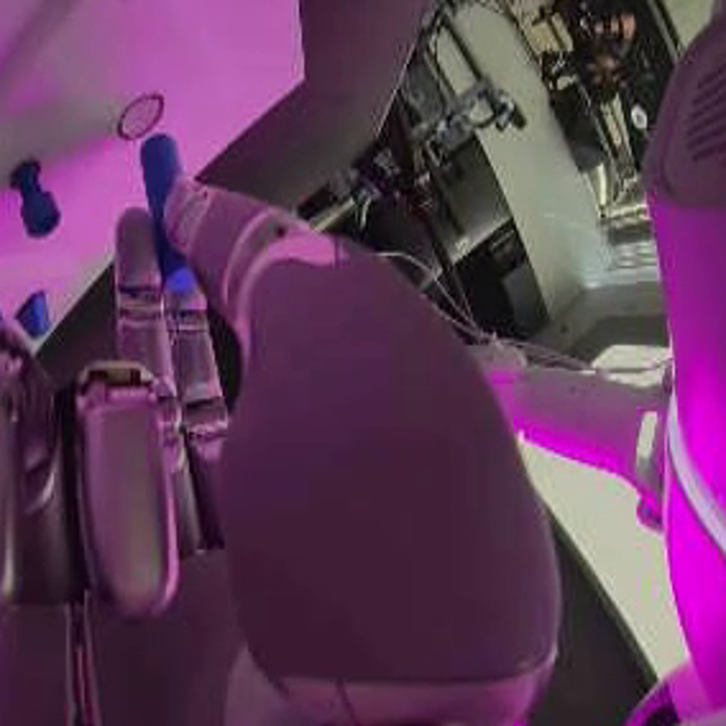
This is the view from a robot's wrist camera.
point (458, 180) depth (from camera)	1.287 m
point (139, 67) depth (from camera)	0.081 m
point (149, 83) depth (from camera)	0.091 m
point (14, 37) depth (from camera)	0.038 m
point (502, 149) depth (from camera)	2.374 m
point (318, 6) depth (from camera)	0.138 m
